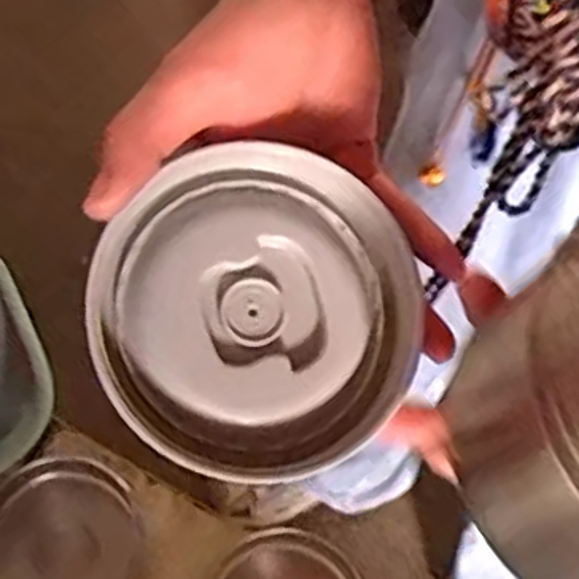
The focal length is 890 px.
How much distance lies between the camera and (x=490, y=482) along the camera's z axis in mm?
268

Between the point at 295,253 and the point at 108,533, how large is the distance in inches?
14.79

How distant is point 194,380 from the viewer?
288 millimetres

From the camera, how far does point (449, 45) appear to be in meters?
0.586

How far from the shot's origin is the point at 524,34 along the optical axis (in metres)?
0.309

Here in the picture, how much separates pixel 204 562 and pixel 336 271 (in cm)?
36.6

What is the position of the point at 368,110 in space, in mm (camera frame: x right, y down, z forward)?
(30, -69, 341)

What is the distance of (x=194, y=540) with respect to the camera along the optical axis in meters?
0.616

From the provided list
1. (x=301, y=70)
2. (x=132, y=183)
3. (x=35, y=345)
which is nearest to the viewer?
(x=132, y=183)

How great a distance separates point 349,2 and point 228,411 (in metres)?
0.153

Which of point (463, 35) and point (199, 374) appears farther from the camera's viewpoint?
point (463, 35)

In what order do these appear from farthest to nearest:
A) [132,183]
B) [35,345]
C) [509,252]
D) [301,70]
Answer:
[509,252]
[35,345]
[301,70]
[132,183]

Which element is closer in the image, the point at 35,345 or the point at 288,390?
the point at 288,390

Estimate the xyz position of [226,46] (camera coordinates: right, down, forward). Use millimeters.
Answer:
(-21, -79, 287)

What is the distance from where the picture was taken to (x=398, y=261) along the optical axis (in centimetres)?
30.7

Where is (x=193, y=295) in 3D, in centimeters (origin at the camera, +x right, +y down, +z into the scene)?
(-3.2, 0.2, 29.5)

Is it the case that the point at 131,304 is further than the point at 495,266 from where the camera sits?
No

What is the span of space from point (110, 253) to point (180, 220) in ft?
0.087

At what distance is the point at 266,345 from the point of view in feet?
0.983

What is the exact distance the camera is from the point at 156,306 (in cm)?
29.1

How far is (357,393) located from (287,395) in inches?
0.99

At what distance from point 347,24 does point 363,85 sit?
2.5 cm

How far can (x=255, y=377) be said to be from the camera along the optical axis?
0.961ft
